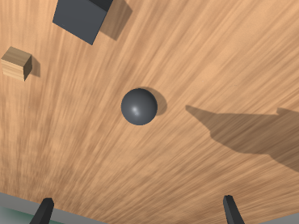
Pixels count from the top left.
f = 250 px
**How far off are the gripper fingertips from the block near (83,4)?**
0.153 meters

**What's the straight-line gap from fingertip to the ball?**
0.156 meters

